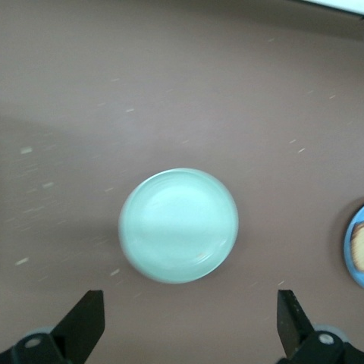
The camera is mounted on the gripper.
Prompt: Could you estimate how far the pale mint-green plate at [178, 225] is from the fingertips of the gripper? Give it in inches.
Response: Approximately 14.4 inches

